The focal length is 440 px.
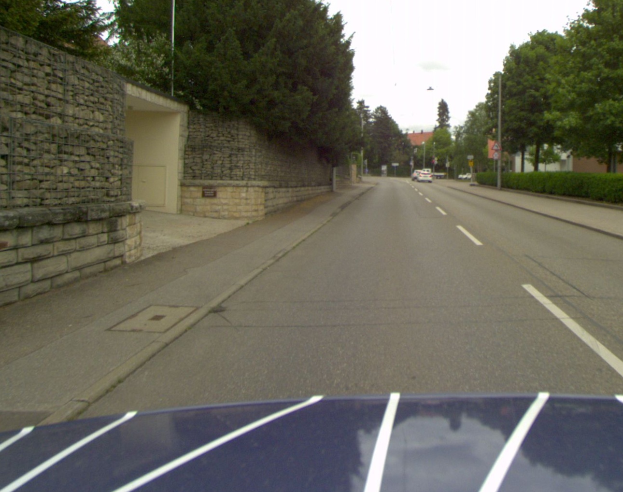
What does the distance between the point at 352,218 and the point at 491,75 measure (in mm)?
26854

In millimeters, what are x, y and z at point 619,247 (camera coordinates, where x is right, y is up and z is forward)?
(6350, -119, 8177)

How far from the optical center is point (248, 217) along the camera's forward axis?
534 inches

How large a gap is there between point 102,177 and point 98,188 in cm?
16

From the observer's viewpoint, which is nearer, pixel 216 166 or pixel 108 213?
pixel 108 213

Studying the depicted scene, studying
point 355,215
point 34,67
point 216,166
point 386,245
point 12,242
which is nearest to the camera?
point 12,242

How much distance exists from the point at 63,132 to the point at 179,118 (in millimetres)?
6587

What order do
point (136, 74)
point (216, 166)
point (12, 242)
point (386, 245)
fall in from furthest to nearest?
point (216, 166)
point (136, 74)
point (386, 245)
point (12, 242)

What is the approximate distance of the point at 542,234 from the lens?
9.92 metres

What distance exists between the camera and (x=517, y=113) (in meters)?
29.3

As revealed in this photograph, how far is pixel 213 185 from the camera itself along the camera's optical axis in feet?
42.5

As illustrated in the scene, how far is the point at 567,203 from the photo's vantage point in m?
16.6

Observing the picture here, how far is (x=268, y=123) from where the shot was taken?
1366 cm

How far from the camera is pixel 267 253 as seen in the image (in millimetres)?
9181

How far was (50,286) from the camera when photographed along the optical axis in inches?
235

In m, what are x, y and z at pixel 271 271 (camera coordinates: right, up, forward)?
(-0.59, -0.39, 7.81)

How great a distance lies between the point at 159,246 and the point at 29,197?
3.87 m

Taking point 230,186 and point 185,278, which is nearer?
point 185,278

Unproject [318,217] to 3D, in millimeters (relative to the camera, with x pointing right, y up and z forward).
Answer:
(351, 1044, 15618)

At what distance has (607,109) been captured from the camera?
16597 millimetres

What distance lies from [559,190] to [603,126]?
4786mm

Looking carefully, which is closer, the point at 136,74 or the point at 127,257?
the point at 127,257

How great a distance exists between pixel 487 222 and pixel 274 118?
708cm
